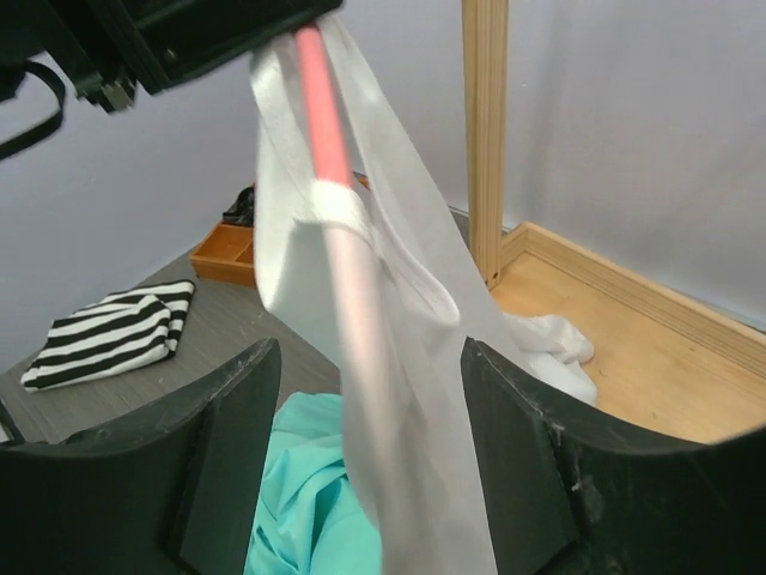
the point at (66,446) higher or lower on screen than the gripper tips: lower
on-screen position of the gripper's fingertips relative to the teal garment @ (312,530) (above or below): above
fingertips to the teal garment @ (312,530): 24.4 cm
